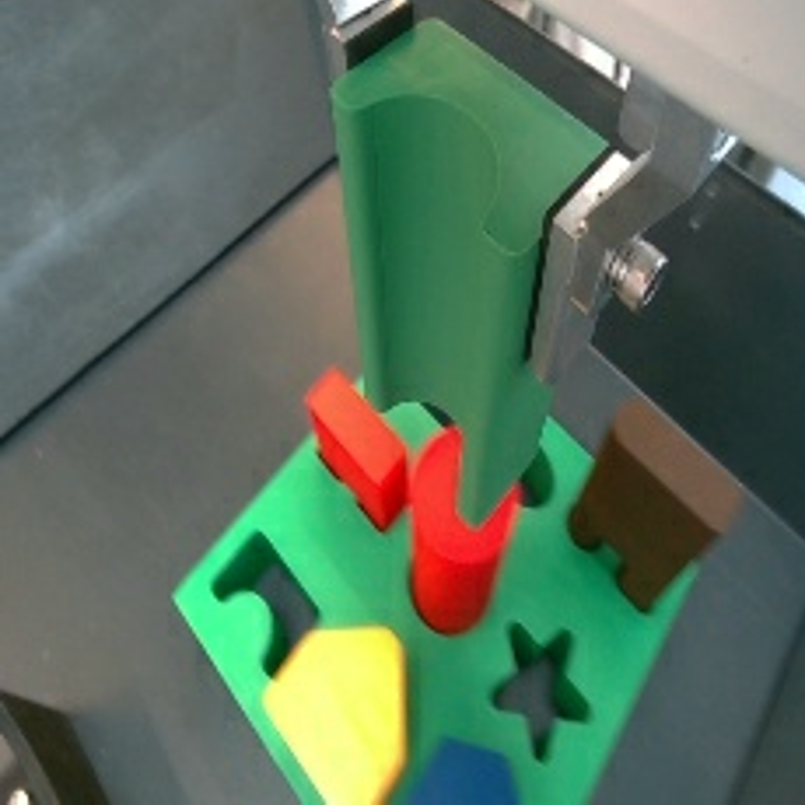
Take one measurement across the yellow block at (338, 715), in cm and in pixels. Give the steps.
True size ≈ 6.3 cm
Edge pixels: (271, 715), (404, 715)
Size in the image = 404 - 271 = 133 px
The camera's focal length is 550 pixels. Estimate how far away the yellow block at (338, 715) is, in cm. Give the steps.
Distance from the camera = focal length · true size / size in the image = 550 · 6.3 / 133 = 26.1 cm
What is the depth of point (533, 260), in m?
0.112
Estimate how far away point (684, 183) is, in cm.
9.7
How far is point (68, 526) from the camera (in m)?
0.391
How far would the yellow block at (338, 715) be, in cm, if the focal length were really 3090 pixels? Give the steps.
Distance from the camera = focal length · true size / size in the image = 3090 · 6.3 / 133 = 146.4 cm
